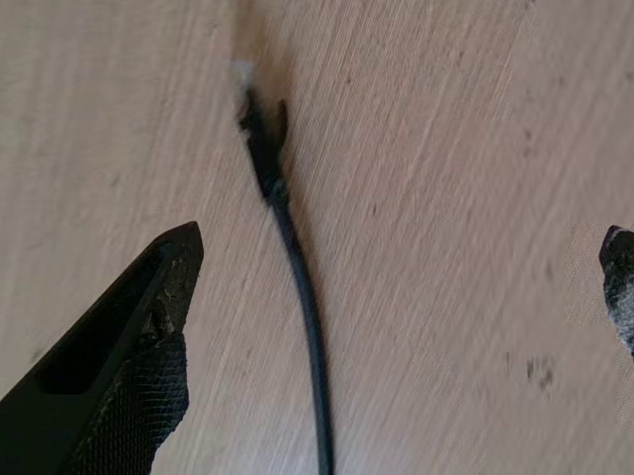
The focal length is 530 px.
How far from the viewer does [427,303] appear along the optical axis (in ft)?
0.602

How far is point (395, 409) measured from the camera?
0.636 feet

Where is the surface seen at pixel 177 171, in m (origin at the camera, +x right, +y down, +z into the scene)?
(-0.046, -0.022, 0.181)

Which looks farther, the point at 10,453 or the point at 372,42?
the point at 372,42

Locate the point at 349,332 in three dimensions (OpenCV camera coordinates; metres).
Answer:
(0.012, 0.034, 0.188)

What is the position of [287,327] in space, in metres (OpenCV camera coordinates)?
(-0.011, 0.033, 0.190)

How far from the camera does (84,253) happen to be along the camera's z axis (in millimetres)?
190

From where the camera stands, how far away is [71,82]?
0.178 m

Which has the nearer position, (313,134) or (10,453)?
(10,453)

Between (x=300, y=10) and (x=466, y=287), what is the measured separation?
106 millimetres

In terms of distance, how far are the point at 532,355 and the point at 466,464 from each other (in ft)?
0.167

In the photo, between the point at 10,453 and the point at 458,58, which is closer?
the point at 10,453

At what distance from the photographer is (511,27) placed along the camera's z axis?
16.3 centimetres

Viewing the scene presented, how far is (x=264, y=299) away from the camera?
18.9 cm

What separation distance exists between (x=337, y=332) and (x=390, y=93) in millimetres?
84

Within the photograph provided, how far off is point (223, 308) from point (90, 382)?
0.354ft

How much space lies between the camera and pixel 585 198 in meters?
0.172

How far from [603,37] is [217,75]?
0.405 ft

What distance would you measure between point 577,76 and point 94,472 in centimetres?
16.9

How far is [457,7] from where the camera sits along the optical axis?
0.163m

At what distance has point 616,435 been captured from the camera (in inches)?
7.52
